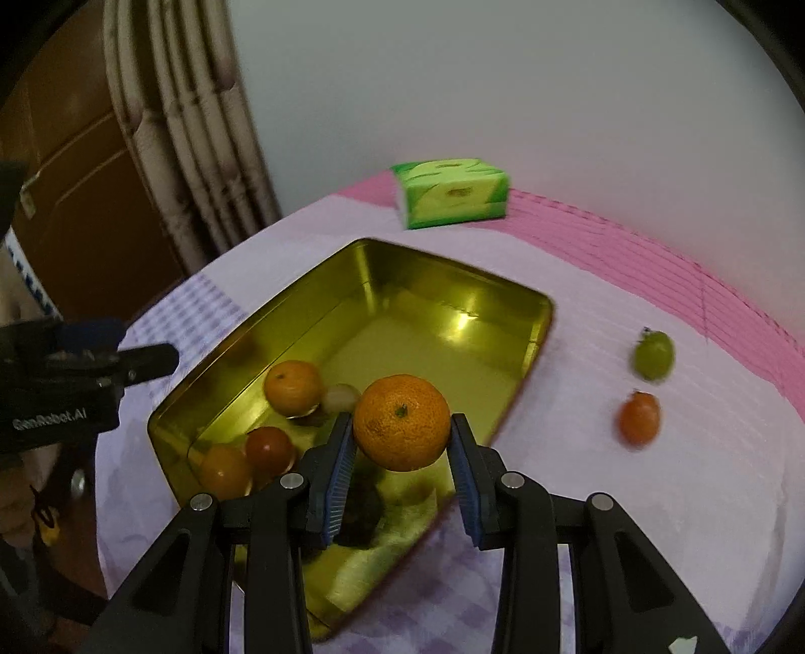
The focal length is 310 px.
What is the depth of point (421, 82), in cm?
38.0
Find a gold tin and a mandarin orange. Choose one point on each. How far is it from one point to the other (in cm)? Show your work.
Gold tin: at (453, 274), depth ≈ 22.3 cm
Mandarin orange: at (401, 421), depth ≈ 10.0 cm
Difference across the image ≈ 8.5 cm
Depth difference = 22.3 - 10.0 = 12.3 cm
Straight-line distance = √(difference across the image² + depth difference²) = √(8.5² + 12.3²) = 15.0 cm
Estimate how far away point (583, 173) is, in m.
0.324
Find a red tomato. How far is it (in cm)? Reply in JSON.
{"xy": [269, 449], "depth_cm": 15.7}
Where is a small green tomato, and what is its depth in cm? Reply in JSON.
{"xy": [653, 355], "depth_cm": 16.7}
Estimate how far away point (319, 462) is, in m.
0.086
